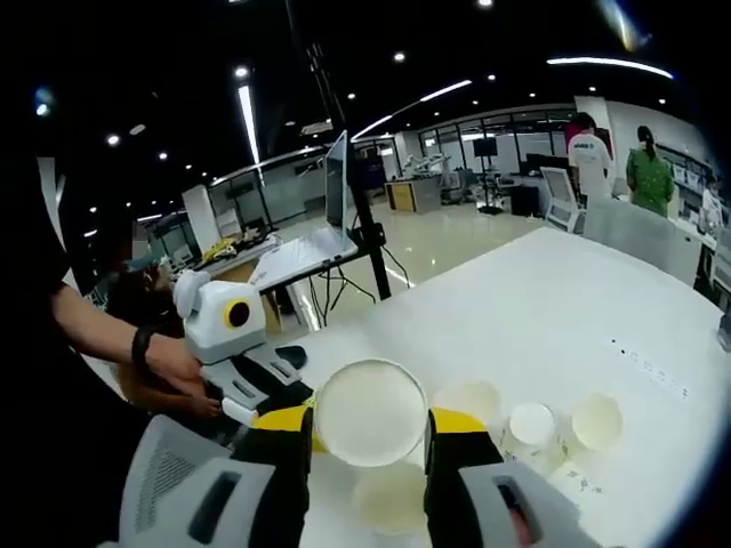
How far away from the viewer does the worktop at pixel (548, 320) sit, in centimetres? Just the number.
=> 38
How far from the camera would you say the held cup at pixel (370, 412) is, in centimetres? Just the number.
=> 10
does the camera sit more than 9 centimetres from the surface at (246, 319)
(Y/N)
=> Y
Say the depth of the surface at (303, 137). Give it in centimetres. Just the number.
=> 438
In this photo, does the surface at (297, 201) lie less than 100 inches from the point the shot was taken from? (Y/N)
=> N
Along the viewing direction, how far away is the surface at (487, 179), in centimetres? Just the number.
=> 400
